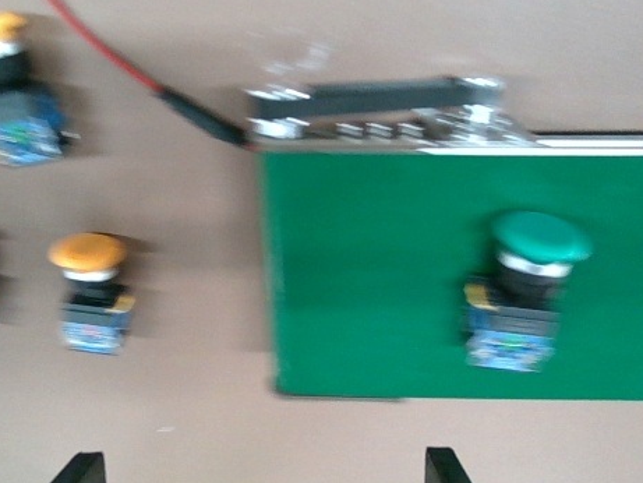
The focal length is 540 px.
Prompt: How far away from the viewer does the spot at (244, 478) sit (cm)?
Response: ~45.3 cm

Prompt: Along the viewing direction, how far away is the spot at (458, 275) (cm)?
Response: ~28.5 cm

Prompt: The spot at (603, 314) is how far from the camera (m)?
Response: ~0.291 m

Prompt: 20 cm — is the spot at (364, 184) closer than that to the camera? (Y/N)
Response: N

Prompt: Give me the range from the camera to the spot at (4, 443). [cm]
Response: ~44.1 cm

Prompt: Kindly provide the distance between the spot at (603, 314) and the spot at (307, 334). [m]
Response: ~0.159 m

